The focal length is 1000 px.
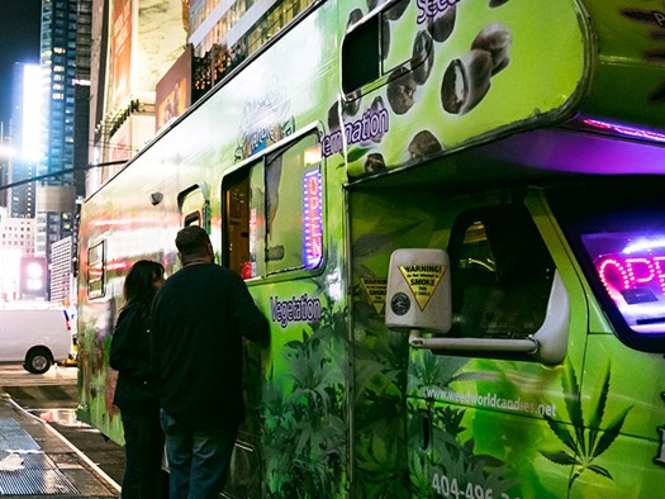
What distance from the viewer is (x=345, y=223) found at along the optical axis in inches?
174

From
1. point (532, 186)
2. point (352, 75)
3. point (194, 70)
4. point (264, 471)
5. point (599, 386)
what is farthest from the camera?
point (194, 70)

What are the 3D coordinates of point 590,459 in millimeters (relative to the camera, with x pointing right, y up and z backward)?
(788, -641, -3122)

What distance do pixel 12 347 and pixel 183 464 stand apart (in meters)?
26.5

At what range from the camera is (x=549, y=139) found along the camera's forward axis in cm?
336

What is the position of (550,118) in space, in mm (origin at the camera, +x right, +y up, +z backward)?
(665, 401, -3115)

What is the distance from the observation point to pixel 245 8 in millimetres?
60433

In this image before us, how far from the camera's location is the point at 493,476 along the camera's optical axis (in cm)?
354

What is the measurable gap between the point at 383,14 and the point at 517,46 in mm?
1093

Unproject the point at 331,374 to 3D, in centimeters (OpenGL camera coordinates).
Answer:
(-1, -57, -454)

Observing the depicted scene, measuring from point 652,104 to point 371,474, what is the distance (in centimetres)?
200

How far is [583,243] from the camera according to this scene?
349 cm

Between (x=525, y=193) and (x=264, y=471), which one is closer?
(x=525, y=193)

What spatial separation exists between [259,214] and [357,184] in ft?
4.06

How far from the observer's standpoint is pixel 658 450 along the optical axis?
115 inches

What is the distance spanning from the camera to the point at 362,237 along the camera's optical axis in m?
4.39

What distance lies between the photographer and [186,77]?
2113 inches

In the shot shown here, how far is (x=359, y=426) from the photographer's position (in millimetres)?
4316

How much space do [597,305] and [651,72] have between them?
0.74 metres

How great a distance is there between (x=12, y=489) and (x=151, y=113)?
73.0 m

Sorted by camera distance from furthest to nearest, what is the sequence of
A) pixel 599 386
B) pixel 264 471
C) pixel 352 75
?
pixel 264 471 → pixel 352 75 → pixel 599 386

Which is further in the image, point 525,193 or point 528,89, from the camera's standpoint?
point 525,193
